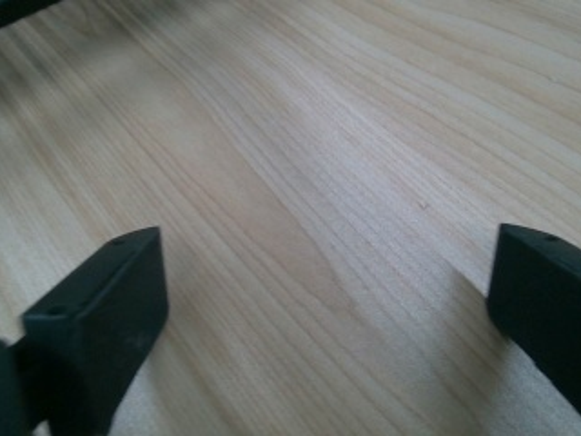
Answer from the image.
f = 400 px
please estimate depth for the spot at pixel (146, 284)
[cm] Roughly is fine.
8
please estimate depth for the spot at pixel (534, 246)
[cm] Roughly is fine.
7
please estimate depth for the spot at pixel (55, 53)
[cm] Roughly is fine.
15
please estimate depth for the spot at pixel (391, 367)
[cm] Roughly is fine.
9
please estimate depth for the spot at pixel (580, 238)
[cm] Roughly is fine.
11
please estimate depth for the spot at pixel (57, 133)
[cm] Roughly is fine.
13
